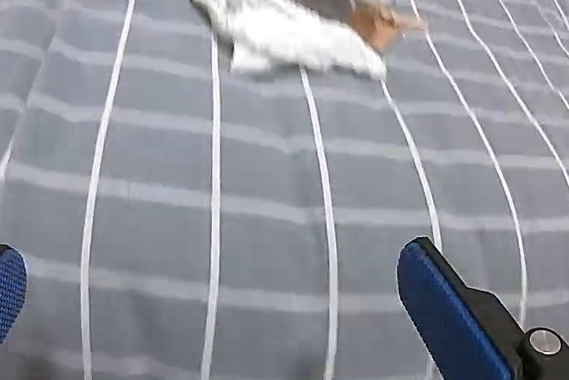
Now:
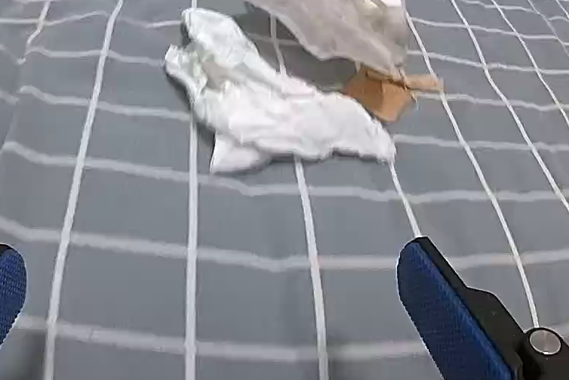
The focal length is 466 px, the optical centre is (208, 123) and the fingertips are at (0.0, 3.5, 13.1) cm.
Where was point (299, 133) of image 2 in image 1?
[305, 47]
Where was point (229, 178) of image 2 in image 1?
[245, 80]
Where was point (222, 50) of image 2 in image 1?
out of view
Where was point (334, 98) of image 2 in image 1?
[334, 25]
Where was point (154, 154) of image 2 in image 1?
[181, 58]
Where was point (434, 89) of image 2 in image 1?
[420, 28]
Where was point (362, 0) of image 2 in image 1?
out of view
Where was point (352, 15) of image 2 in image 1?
out of view
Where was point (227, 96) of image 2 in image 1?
[244, 14]
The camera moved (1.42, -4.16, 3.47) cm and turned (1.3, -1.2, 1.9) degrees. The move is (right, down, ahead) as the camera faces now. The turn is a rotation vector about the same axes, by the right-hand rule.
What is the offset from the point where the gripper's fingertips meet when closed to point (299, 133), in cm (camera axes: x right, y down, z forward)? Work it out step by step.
In image 1: (305, 47)
Lens distortion: small
Without the rotation = (305, 47) rotated by (-1.3, 1.2, -1.9) degrees = (312, 54)
Parallax in y = 54 − 133 = -79 px
Pixels from centre = 54 − 123 = -69 px
Depth = (focal length × move down − pixels from centre × move ahead) / parallax = (466 × (-4.16) − (-69) × 3.47) / (-79) = (-1938.56 − (-239.43)) / (-79) = -1699.13 / (-79) = 21.5 cm
Right of the camera = (x − centre x) × depth / focal length = (299 − 208) × 21.5 / 466 = 4.2 cm
Down from the camera = (y − centre y) × depth / focal length = (133 − 123) × 21.5 / 466 = 0.5 cm
Offset = (right, down, depth) − fingertips = (4.2, 0.5, 21.5) − (0.0, 3.5, 13.1) = (4.2, -3.0, 8.4) cm
Is that point where the fingertips would close? no
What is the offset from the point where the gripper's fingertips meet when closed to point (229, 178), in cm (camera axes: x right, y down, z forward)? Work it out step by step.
In image 1: (245, 80)
Lens distortion: small
Without the rotation = (245, 80) rotated by (-1.3, 1.2, -1.9) degrees = (253, 89)
Parallax in y = 89 − 178 = -89 px
Pixels from centre = 89 − 123 = -34 px
Depth = (focal length × move down − pixels from centre × move ahead) / parallax = (466 × (-4.16) − (-34) × 3.47) / (-89) = (-1938.56 − (-117.98)) / (-89) = -1820.58 / (-89) = 20.5 cm
Right of the camera = (x − centre x) × depth / focal length = (229 − 208) × 20.5 / 466 = 0.9 cm
Down from the camera = (y − centre y) × depth / focal length = (178 − 123) × 20.5 / 466 = 2.4 cm
Offset = (right, down, depth) − fingertips = (0.9, 2.4, 20.5) − (0.0, 3.5, 13.1) = (0.9, -1.1, 7.4) cm
Is that point where the fingertips would close? no
